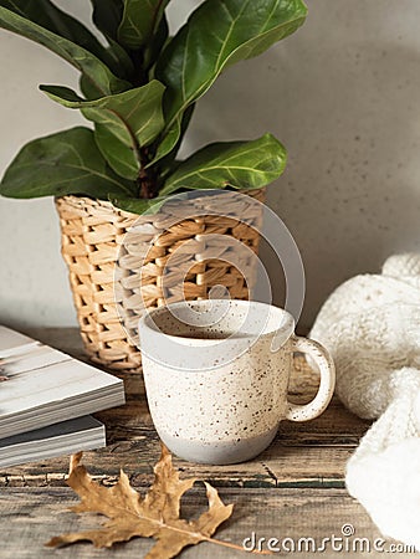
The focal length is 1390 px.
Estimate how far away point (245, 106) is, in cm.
109.0
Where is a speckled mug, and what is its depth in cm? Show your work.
Position in the image: (224, 377)
Edges: (144, 369), (333, 389)
Size in the image = √((333 - 144)² + (389 - 369)²) = 190 px
Real size ≈ 11.7 cm
Distance = focal length × real size / size in the image = 1390 × 11.7 / 190 = 85.6 cm
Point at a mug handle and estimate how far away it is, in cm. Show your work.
Position in the image: (323, 384)
Edges: (311, 419), (317, 342)
Size in the image = √((317 - 311)² + (419 - 342)²) = 77 px
Real size ≈ 4.9 cm
Distance = focal length × real size / size in the image = 1390 × 4.9 / 77 = 88.5 cm
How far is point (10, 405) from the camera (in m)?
0.872
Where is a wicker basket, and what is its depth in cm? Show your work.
Position in the image: (143, 261)
Edges: (73, 296), (260, 216)
Size in the image = √((260 - 73)² + (296 - 216)²) = 203 px
Real size ≈ 14.1 cm
Distance = focal length × real size / size in the image = 1390 × 14.1 / 203 = 96.5 cm
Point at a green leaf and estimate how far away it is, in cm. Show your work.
Position in the image: (230, 165)
Edges: (165, 181), (285, 154)
Size in the image = √((285 - 165)² + (181 - 154)²) = 123 px
Real size ≈ 8.3 cm
Distance = focal length × real size / size in the image = 1390 × 8.3 / 123 = 93.8 cm
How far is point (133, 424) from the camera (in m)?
0.925
